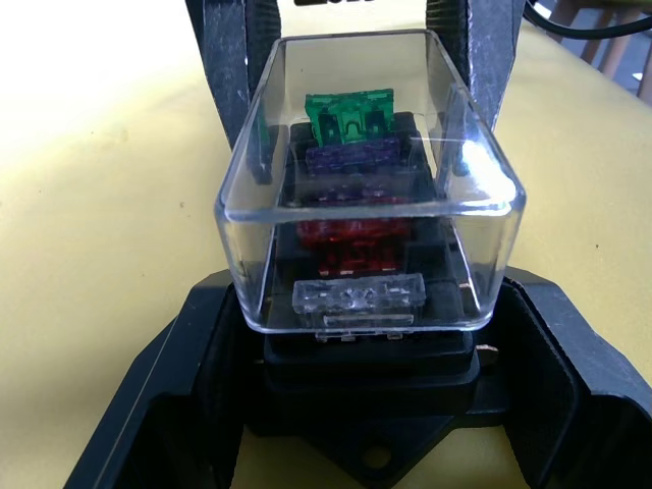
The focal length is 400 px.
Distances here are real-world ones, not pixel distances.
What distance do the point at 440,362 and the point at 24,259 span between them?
125mm

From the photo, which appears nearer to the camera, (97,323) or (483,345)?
(483,345)

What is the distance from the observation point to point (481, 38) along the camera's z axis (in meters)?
0.08

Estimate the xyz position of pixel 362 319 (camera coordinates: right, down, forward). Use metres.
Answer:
(0.005, 0.011, 0.060)

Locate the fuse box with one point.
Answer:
(366, 381)

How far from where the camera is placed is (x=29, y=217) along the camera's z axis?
0.14 meters

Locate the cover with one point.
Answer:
[448,162]

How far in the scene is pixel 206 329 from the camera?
6.5 centimetres

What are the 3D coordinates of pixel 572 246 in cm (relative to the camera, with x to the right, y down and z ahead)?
(6.9, 0.1, 11.3)

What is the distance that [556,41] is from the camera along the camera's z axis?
0.775 feet

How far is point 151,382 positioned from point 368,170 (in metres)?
0.06

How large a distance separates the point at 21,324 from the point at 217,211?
8.6cm

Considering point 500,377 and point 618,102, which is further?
point 618,102

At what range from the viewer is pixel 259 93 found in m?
0.08

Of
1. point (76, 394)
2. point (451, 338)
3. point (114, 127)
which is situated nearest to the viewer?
point (451, 338)

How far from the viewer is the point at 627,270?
0.10 m

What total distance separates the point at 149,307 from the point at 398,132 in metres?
0.08

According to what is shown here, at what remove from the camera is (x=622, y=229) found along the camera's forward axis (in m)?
0.12

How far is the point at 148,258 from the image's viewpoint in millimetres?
117
